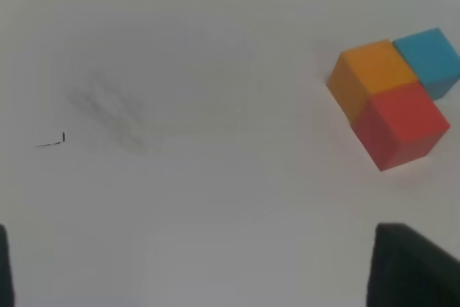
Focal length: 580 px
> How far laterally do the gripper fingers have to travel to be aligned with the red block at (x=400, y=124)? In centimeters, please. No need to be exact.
right by 14
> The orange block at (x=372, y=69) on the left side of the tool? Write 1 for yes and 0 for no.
0
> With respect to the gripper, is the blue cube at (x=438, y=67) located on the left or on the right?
right
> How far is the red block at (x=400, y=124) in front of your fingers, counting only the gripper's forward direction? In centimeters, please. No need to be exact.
23
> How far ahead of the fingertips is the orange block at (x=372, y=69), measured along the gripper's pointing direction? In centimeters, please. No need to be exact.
26
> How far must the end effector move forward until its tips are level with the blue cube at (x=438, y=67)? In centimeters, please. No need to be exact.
26
